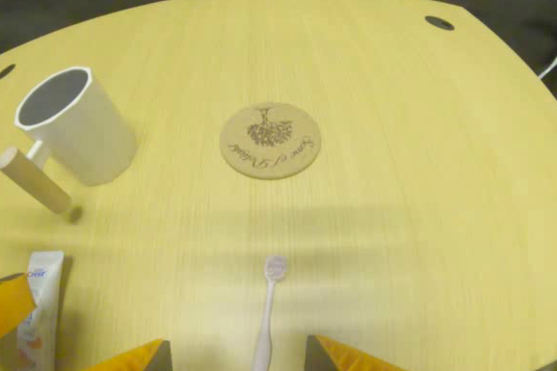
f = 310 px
### If you push the wooden handle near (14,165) toward the centre of the photo, on which side of it are you, left or right?
Left.

### Pushing it away from the image centre, which direction does the wooden handle go: left or right?
Left.

